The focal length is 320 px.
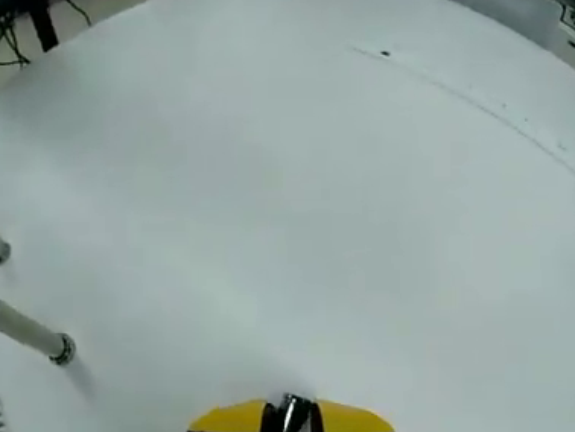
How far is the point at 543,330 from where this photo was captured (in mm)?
133

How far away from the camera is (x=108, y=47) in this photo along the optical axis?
350 millimetres

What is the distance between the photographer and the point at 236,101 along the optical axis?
24.3 centimetres

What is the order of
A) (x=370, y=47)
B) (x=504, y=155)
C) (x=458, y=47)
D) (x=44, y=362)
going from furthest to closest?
1. (x=458, y=47)
2. (x=370, y=47)
3. (x=504, y=155)
4. (x=44, y=362)

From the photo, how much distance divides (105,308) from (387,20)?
51.2 centimetres

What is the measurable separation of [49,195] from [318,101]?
0.702 ft

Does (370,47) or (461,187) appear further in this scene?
(370,47)

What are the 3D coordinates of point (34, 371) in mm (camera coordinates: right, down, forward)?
(-130, 73, 112)

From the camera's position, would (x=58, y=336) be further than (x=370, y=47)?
No

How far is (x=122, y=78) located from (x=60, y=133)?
0.091m

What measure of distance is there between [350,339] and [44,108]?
14.26 inches

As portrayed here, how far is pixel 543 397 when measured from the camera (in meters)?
0.110

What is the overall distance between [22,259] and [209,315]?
13.5 cm

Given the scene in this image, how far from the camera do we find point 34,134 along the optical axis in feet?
0.768

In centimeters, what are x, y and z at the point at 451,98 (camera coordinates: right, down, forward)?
(15.8, -12.0, 27.3)

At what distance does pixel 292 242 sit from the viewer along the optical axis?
0.534 ft

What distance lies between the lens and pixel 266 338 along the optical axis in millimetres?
132

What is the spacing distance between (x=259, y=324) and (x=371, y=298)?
0.054 metres

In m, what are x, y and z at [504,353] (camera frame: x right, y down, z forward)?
(0.112, 0.065, 0.127)

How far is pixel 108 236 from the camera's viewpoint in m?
0.162

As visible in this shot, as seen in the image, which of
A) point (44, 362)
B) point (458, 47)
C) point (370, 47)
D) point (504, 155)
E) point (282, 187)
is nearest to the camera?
point (44, 362)

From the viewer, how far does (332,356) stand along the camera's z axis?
0.127m

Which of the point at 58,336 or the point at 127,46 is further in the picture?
the point at 127,46
